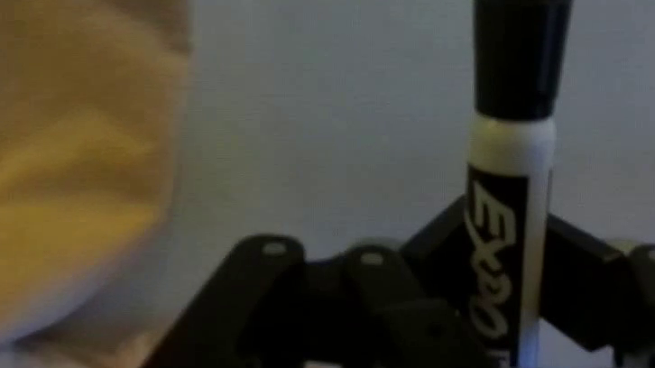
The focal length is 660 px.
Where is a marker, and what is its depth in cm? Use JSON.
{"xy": [519, 12], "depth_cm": 11.4}
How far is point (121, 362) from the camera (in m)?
0.20
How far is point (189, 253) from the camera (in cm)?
20.3
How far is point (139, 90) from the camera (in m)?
0.19
